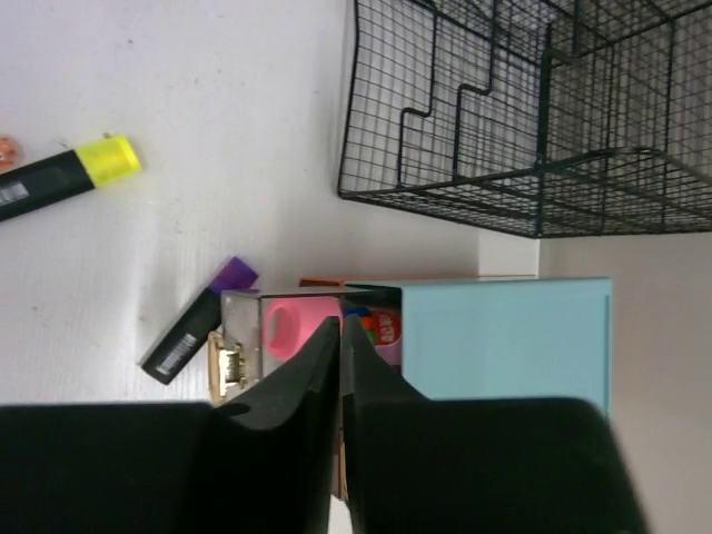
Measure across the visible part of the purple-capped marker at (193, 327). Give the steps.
True size ≈ 10.4 cm
Opposite edges: (153, 376), (247, 265)
Size in pixels = √((247 − 153)² + (376 − 265)²) = 145 px
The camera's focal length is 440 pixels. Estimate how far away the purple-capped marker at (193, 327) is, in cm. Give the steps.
Depth = focal length × true size / size in pixels = 440 × 10.4 / 145 = 31.6 cm
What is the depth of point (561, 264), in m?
0.557
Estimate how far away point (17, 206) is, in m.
0.264
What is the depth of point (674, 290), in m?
0.452
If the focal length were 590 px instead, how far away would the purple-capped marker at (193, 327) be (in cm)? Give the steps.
Depth = focal length × true size / size in pixels = 590 × 10.4 / 145 = 42.3 cm
